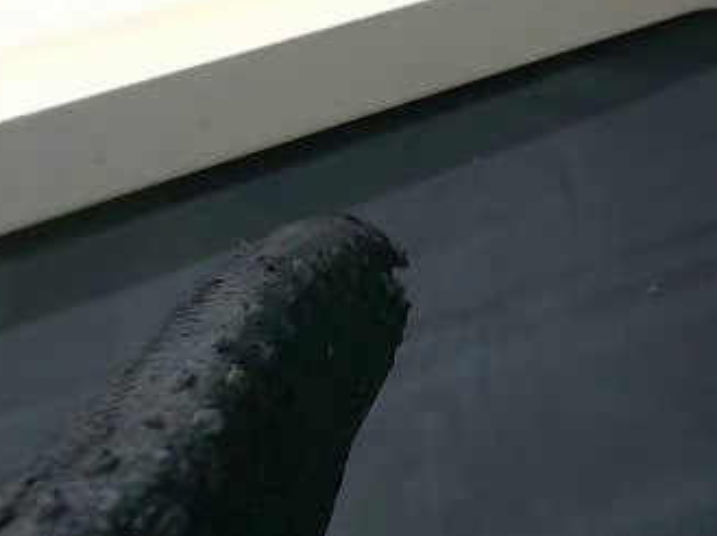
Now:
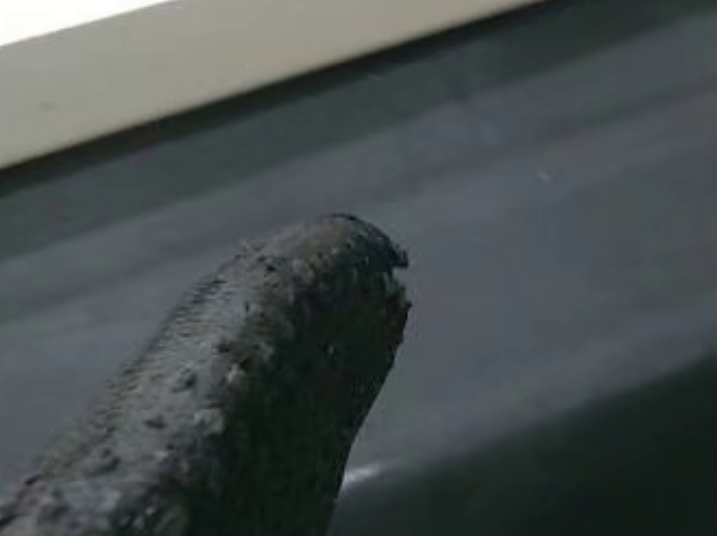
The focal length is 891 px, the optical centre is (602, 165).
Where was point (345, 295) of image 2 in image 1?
on the gripper
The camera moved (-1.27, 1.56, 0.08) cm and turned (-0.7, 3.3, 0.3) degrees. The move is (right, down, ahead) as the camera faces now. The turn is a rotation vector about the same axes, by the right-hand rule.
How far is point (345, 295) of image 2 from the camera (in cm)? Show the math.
Same point in image 1: it moves with the camera, so can't triangulate
Estimated depth ≈ 8.5 cm
